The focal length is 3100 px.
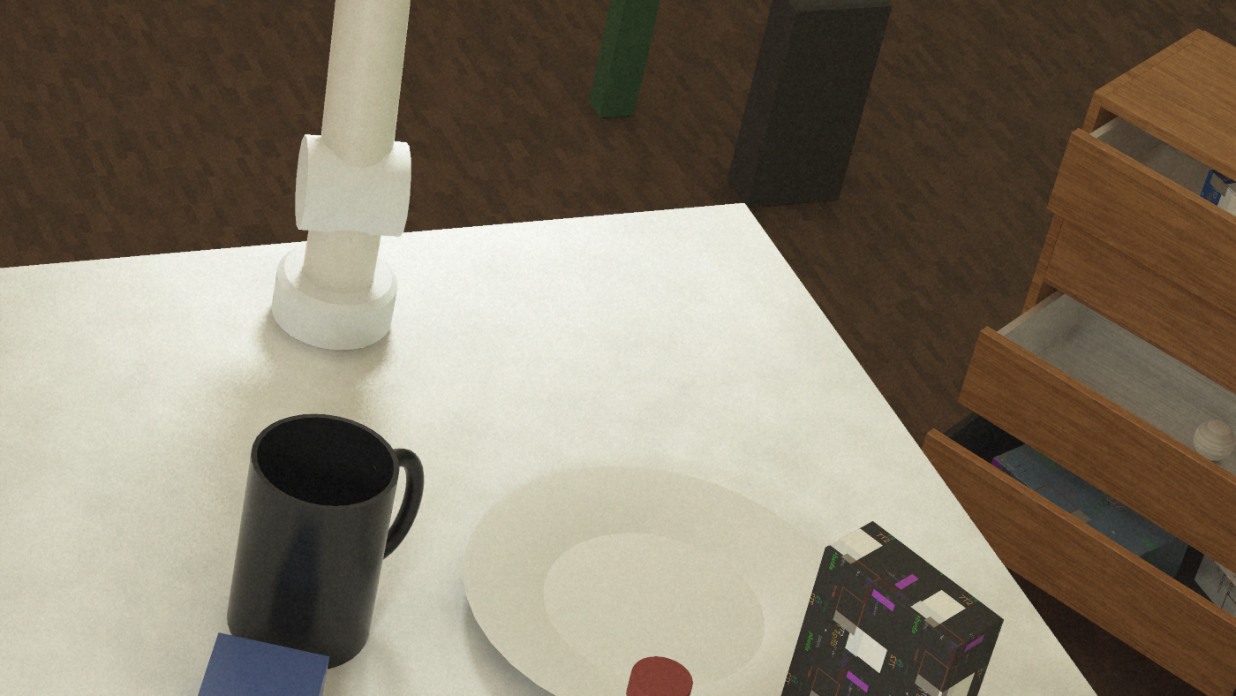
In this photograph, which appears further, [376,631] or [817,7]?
[817,7]

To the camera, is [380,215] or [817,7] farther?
[817,7]

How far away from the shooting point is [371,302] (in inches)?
73.57

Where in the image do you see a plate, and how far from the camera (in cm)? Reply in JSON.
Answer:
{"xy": [639, 582], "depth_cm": 175.6}

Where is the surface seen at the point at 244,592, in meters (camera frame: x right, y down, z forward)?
(-0.198, 0.129, 1.641)

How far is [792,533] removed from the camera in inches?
70.86

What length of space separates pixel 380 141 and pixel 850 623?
453 millimetres

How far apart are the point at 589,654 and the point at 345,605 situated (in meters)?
0.148

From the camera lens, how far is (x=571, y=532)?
1.776 m

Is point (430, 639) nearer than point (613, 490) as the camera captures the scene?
Yes

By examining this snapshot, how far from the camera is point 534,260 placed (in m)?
1.997

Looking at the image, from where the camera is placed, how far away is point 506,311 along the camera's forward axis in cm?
194.6

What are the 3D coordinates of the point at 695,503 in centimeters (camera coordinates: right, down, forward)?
(4.5, 9.1, 180.9)

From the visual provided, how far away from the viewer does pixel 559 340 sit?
1.932 metres

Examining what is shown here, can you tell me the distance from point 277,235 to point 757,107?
22.80 inches

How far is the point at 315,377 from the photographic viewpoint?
1.857 metres

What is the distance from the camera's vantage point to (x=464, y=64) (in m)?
3.760

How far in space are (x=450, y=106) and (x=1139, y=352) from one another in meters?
0.963
